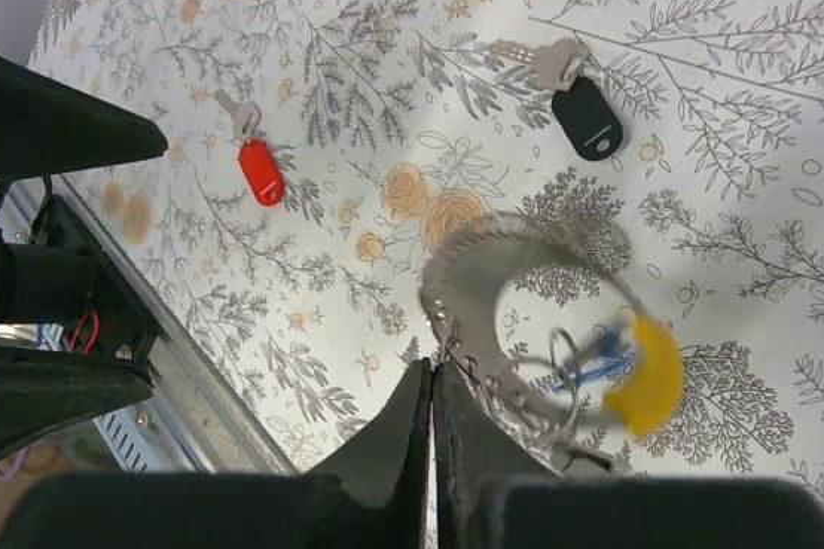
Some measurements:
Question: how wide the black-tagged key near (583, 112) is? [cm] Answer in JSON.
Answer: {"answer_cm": 2.2}

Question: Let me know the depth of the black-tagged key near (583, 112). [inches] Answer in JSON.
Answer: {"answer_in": 10.3}

